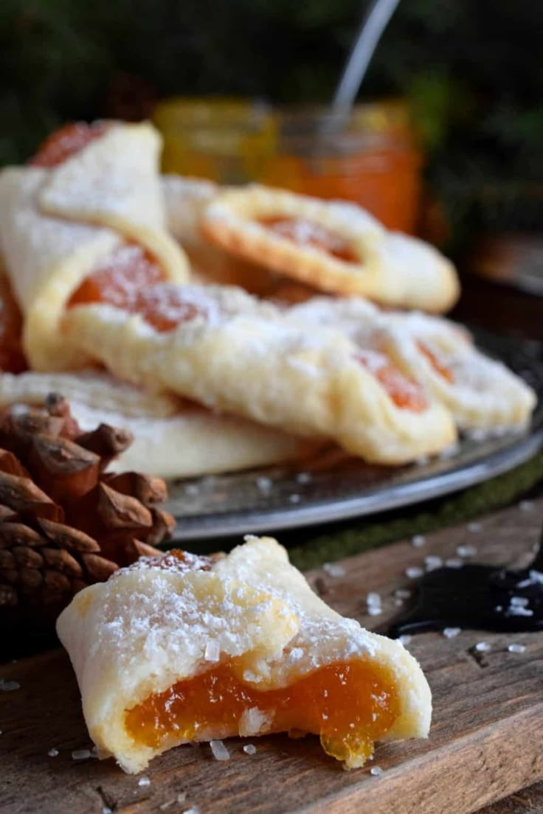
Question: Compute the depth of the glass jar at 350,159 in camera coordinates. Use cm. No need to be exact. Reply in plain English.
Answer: Maybe 63 centimetres.

